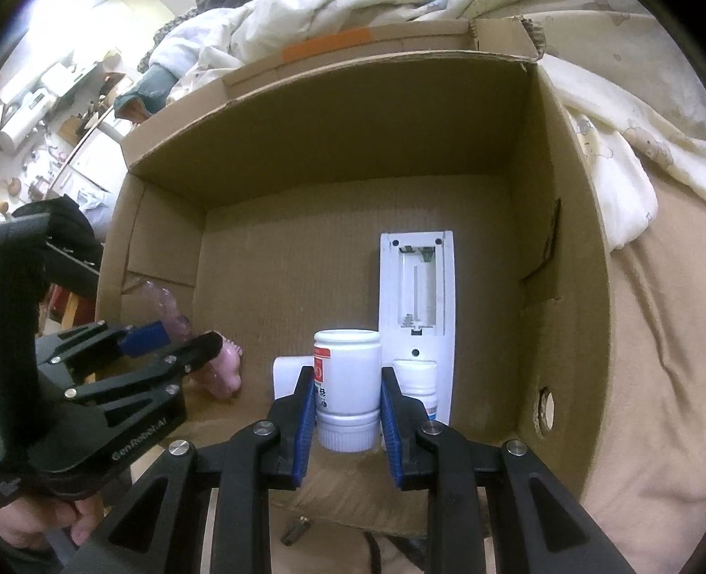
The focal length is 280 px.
remote (x, y): (417, 299)
front-most of pixel (175, 424), pixel (483, 351): Pixel (175, 424)
depth margin pixel (292, 72) over pixel (455, 83): 13.9 cm
depth reading for the white pill bottle at (348, 385): 9.5 cm
